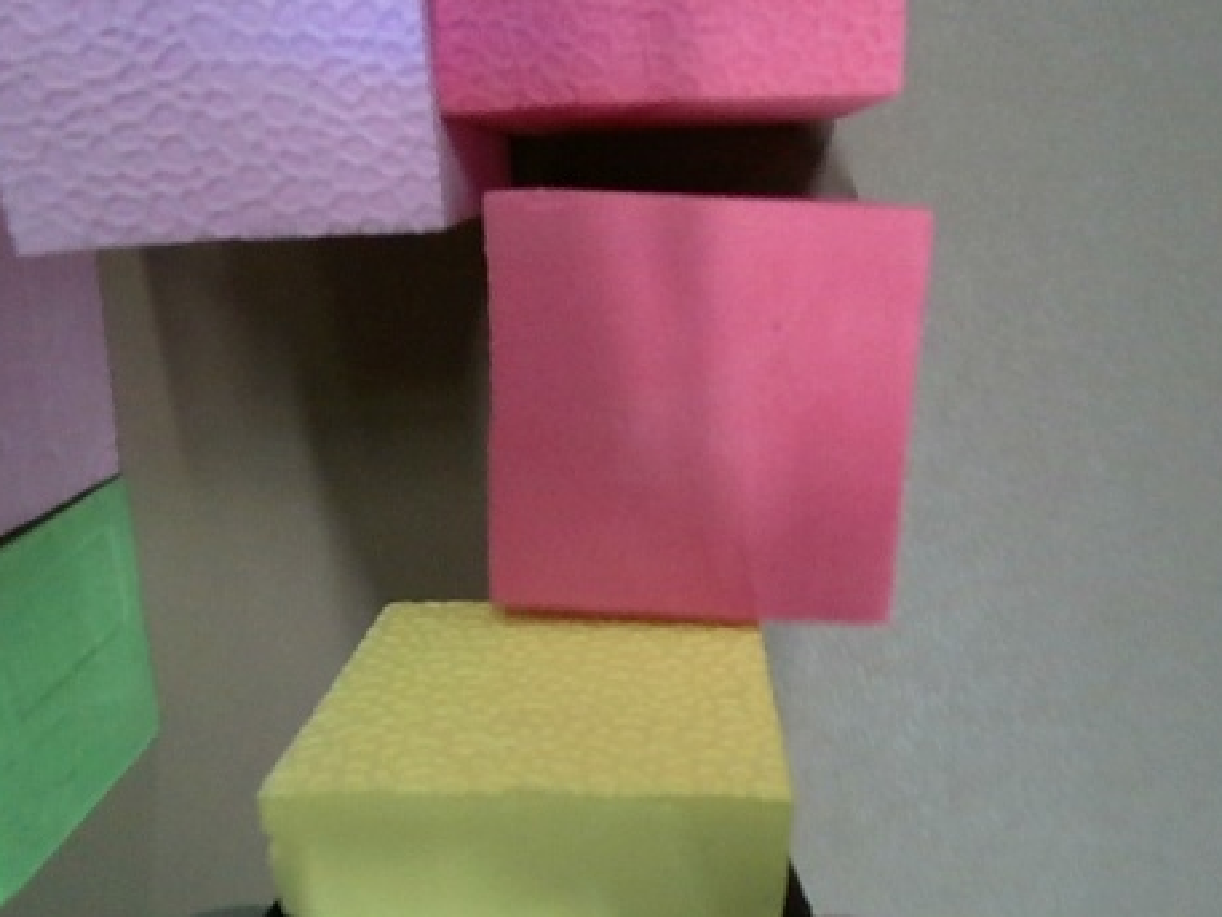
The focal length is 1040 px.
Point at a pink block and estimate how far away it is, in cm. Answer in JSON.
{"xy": [704, 356], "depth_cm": 13.9}
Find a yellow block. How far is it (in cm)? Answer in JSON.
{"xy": [525, 814], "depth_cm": 11.7}
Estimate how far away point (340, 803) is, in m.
0.116
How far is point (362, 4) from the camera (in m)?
0.126
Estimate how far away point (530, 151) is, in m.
0.191
